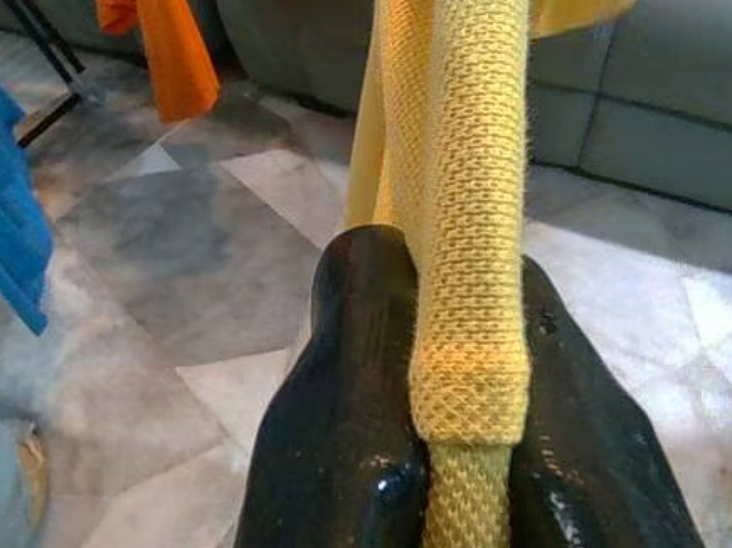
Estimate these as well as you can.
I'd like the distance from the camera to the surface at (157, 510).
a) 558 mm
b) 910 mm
b
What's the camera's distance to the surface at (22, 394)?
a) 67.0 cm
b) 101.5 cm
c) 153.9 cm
b
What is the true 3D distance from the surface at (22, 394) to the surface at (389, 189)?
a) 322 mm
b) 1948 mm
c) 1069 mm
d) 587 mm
c
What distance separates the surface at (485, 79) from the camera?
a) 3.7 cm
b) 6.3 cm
b
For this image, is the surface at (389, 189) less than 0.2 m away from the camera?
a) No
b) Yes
b
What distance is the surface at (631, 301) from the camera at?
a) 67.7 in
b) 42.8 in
b
